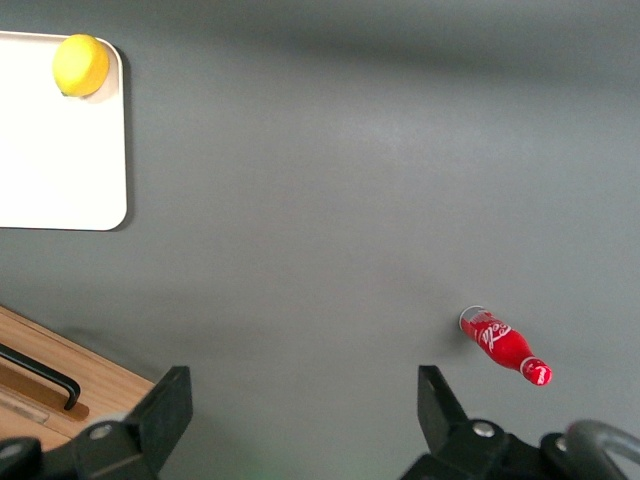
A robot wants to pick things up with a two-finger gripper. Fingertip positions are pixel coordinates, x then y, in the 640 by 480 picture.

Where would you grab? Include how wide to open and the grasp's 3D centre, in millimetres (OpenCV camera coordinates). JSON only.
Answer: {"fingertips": [[503, 376], [549, 346]], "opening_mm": 68, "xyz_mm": [248, 149, 471]}

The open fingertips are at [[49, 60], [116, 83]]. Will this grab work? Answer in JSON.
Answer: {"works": true}

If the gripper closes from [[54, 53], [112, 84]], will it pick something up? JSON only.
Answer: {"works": true}

